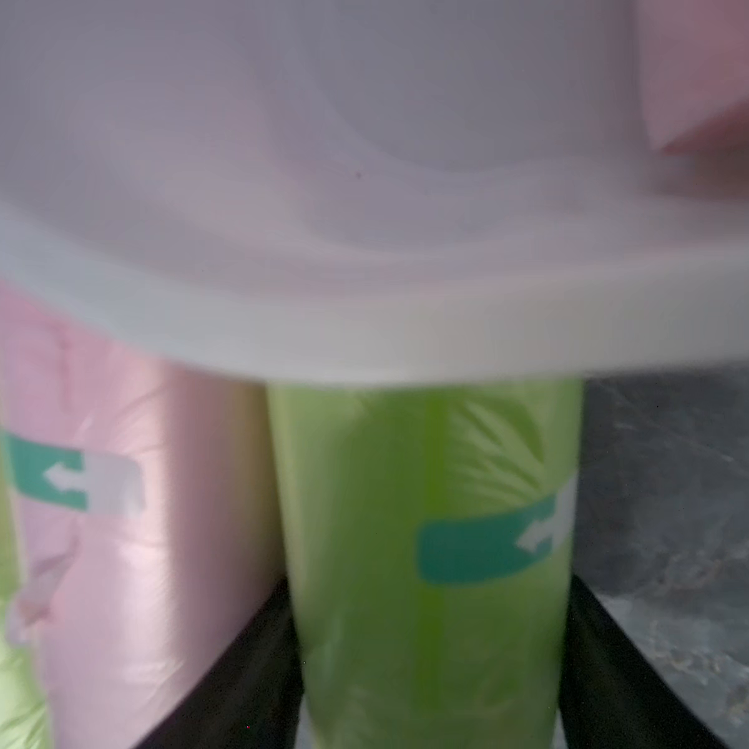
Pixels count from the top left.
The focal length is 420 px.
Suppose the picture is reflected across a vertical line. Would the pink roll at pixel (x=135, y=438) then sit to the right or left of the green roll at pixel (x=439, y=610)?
right
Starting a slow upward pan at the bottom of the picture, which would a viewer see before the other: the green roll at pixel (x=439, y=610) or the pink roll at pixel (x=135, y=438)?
the green roll
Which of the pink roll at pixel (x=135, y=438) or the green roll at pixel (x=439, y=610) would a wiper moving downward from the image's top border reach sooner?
the pink roll
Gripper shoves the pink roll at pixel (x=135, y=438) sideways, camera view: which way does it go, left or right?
left
